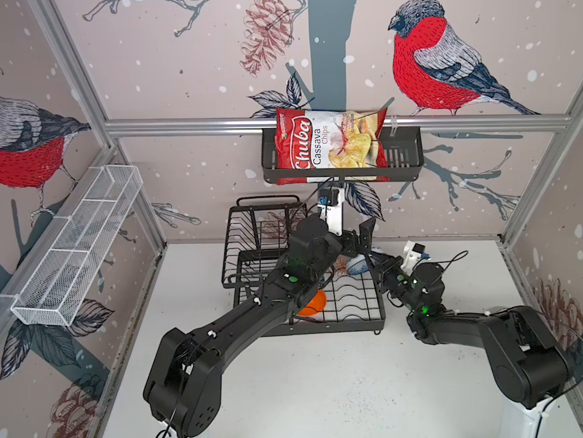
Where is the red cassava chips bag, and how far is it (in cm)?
(305, 139), 90.5 cm
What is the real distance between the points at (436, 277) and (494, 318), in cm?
19.9
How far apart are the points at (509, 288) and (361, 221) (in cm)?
51.3
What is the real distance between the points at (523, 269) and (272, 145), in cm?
90.5
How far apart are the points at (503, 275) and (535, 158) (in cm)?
35.8
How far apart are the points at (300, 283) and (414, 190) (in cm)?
68.4
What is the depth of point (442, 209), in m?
1.23
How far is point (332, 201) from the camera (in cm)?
69.2
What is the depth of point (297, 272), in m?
0.66
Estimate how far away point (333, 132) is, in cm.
88.9
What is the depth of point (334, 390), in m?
0.91
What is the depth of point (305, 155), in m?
0.91
